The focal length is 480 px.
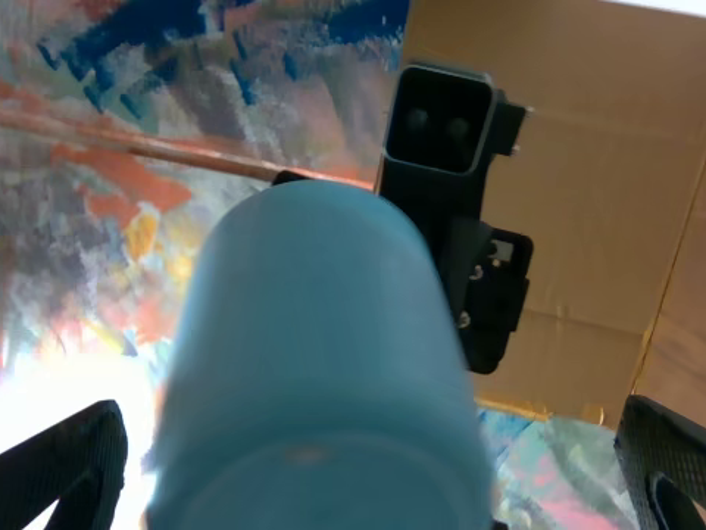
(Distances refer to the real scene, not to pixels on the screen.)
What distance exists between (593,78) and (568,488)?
2.784 ft

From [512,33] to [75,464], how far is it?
38.88 inches

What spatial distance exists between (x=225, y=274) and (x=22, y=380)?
4.475 feet

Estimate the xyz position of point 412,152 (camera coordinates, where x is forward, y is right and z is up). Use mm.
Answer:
(204, 26, 49)

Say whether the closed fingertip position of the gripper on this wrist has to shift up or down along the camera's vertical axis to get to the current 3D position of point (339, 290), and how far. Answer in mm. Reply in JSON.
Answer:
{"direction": "up", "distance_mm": 30}

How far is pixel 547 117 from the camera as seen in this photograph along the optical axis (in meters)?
0.892

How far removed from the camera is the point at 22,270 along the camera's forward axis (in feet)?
3.724

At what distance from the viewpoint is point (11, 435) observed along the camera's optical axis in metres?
1.220

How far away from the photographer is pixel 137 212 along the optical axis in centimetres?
106.8

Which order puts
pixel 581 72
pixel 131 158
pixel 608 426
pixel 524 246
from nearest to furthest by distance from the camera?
pixel 524 246, pixel 581 72, pixel 608 426, pixel 131 158

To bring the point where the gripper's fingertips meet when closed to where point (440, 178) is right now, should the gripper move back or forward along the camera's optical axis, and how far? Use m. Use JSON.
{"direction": "forward", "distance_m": 0.111}

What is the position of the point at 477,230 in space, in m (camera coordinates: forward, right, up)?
(0.195, 0.052, 0.014)

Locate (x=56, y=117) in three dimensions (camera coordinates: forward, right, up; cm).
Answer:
(105.8, -64.3, 32.2)

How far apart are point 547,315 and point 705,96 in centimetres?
49.6

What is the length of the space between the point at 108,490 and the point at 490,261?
0.594ft

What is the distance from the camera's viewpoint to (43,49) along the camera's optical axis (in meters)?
1.035

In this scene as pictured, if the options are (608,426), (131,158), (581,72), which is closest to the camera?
(581,72)

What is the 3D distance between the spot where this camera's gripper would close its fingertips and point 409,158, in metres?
0.138

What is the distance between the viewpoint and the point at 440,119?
0.649ft

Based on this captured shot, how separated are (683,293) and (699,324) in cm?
8.4

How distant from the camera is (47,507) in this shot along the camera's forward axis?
0.073 m

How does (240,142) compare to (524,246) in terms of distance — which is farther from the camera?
(240,142)

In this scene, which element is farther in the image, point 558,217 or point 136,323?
point 136,323

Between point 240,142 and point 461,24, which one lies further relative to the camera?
point 240,142

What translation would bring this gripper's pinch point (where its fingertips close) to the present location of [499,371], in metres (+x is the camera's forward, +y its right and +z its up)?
(0.898, 0.305, -0.190)

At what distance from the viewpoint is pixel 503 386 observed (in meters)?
0.998

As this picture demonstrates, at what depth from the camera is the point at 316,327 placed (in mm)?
77
